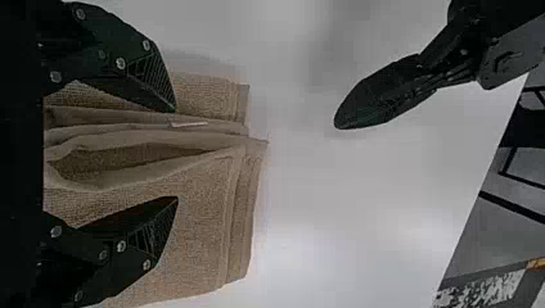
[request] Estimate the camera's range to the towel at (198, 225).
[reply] 10.2 in
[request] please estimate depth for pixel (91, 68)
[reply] 4.6 in
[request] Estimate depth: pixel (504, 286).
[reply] 122.1 in
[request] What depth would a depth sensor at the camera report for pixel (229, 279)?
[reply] 11.3 in
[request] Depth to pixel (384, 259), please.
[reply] 18.5 in
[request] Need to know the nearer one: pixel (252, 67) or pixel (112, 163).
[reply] pixel (112, 163)
